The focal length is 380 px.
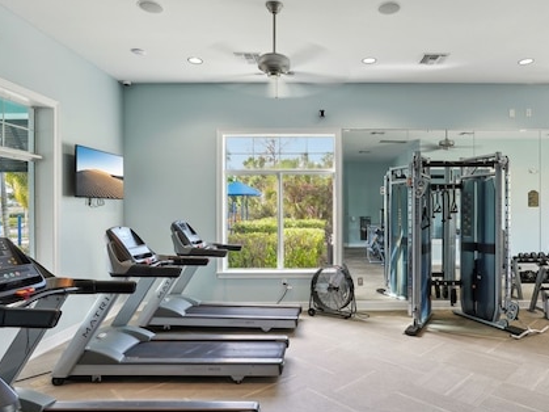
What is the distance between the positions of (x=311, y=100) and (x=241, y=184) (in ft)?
5.28

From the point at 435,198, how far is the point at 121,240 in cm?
389

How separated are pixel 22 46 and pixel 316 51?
2927 mm

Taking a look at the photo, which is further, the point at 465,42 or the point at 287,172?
the point at 287,172

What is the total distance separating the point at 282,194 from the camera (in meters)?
5.67

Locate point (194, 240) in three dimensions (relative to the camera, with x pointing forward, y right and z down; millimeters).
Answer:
(4725, -928, 417)

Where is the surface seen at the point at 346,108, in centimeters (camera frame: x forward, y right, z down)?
(537, 107, -143)

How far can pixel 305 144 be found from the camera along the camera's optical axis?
18.3ft

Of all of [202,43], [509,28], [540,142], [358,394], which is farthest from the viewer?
[540,142]

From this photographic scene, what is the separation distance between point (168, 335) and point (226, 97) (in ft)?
10.8

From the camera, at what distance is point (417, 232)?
4.22 meters

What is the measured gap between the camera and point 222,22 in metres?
3.78

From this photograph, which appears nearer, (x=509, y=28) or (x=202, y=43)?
(x=509, y=28)

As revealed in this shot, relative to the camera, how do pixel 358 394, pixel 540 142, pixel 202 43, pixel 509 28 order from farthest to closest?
pixel 540 142
pixel 202 43
pixel 509 28
pixel 358 394

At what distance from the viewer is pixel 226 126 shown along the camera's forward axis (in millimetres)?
5626

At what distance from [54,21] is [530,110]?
5.96m

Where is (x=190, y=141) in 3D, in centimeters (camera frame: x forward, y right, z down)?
(569, -118, -95)

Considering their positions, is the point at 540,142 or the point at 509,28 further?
the point at 540,142

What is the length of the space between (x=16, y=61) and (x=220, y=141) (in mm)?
2405

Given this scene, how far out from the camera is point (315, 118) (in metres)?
5.44

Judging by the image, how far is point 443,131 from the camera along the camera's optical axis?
5.22 m

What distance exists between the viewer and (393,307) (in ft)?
17.4

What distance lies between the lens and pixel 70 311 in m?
4.68
